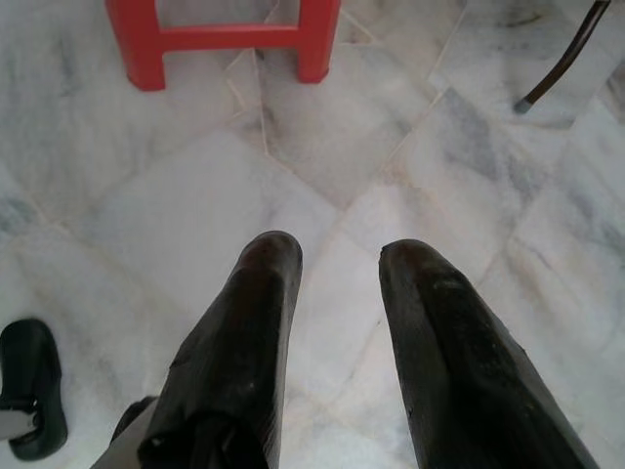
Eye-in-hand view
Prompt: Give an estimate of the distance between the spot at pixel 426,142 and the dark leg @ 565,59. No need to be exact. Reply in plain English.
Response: I get 28 centimetres.

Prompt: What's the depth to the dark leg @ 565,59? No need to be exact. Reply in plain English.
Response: It's roughly 71 centimetres from the lens.

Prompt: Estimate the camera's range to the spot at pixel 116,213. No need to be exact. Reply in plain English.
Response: I'd estimate 63 centimetres.

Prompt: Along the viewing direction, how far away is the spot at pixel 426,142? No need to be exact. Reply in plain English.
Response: That's 75 centimetres.

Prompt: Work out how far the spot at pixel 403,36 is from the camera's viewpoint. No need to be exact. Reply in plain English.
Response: 77 centimetres, roughly.

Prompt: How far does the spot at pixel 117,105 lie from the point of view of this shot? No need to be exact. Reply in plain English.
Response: Around 65 centimetres.

